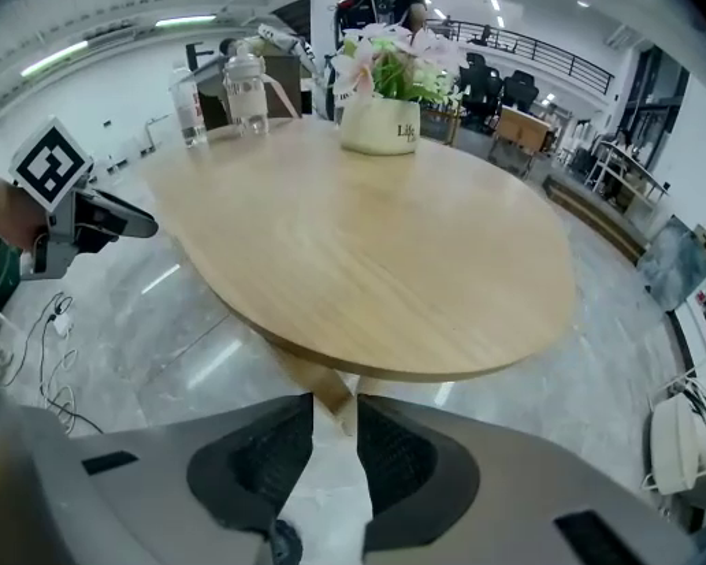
The table at pixel (365, 252) lies at a distance from the point at (438, 330) of about 6.2 cm.
The point at (433, 279) lies at a distance from the point at (293, 246) of about 8.6 cm.
The point at (412, 368) lies at a distance from the point at (345, 472) of about 48.5 cm.
